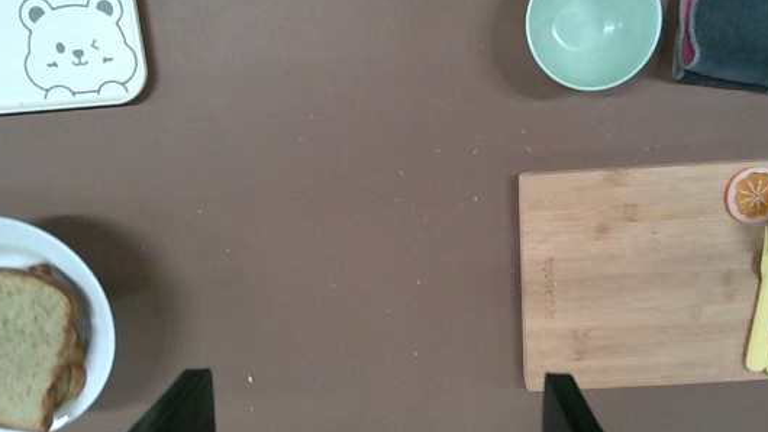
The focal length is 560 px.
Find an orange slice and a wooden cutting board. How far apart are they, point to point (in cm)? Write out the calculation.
Orange slice: pixel (757, 187), depth ≈ 55.2 cm
Wooden cutting board: pixel (641, 270), depth ≈ 57.4 cm
Difference across the image ≈ 13.7 cm
Depth difference = 57.4 - 55.2 = 2.2 cm
Total distance = √(difference across the image² + depth difference²) = √(13.7² + 2.2²) = 13.9 cm
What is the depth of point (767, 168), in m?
0.550
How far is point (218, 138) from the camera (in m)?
0.574
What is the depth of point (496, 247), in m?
0.587
